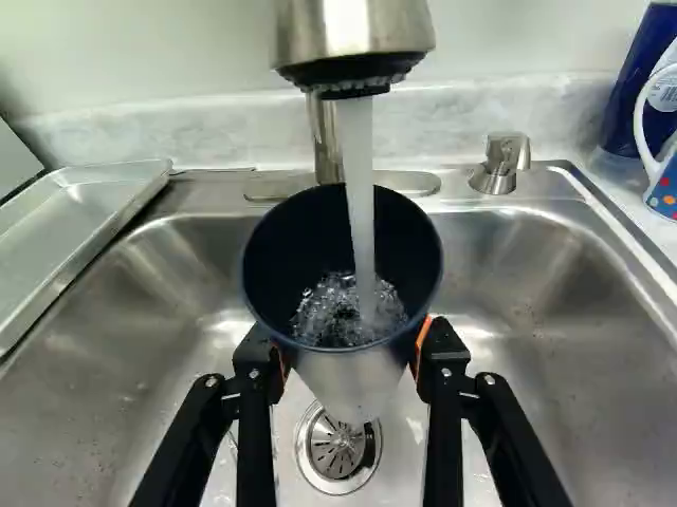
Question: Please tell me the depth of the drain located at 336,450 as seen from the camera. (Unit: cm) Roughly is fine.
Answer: 33 cm

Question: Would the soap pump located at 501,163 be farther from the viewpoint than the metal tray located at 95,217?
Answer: Nope

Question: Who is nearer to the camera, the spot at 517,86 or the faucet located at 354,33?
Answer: The faucet located at 354,33

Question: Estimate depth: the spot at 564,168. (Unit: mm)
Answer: 331 mm

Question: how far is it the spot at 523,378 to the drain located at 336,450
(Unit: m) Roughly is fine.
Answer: 0.26 m

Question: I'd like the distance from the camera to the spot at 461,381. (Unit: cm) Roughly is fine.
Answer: 12 cm

